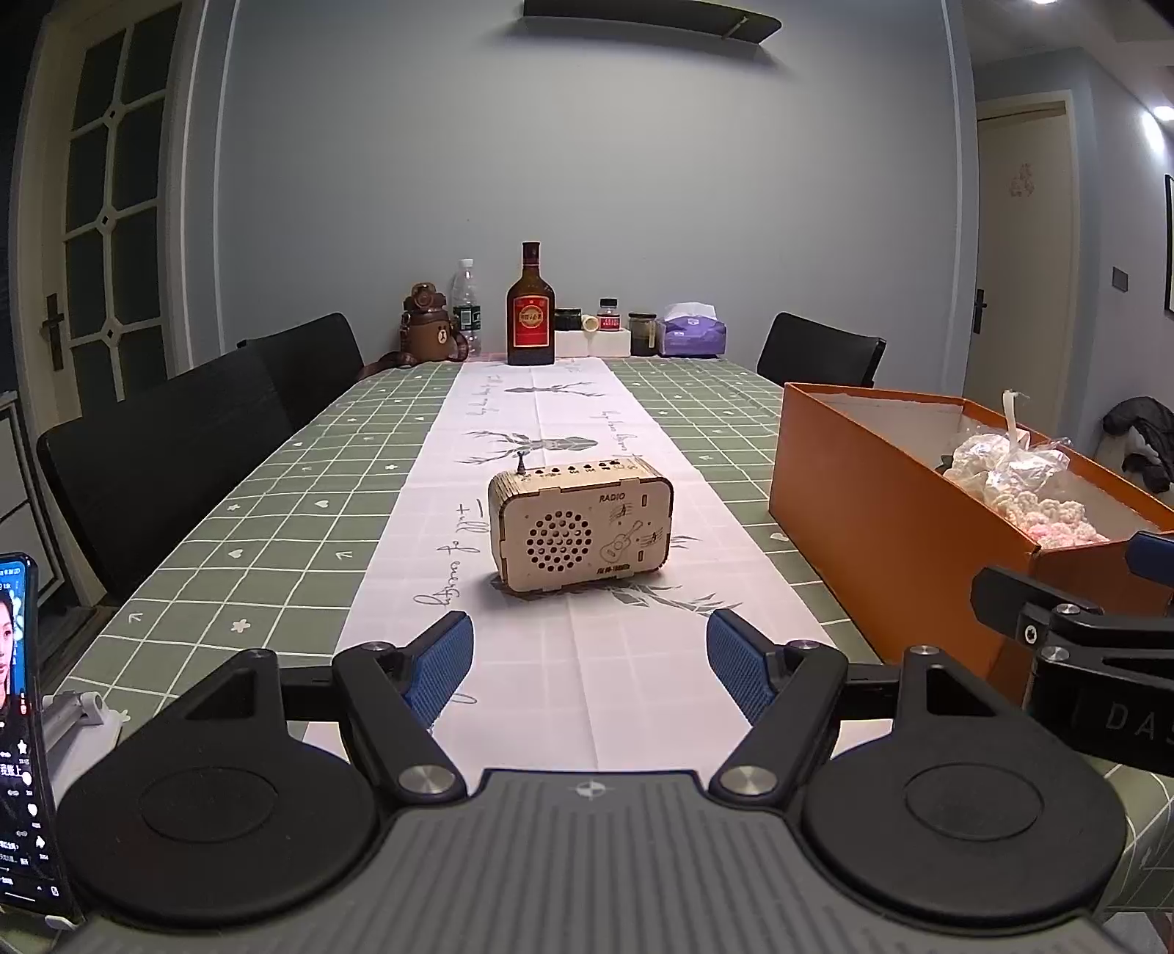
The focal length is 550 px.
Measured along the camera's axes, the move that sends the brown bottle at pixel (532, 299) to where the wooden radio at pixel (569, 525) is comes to 4.0 inches to the right, 15.7 inches down and 27.7 inches back.
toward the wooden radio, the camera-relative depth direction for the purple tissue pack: closer
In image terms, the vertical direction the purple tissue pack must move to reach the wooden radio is down.
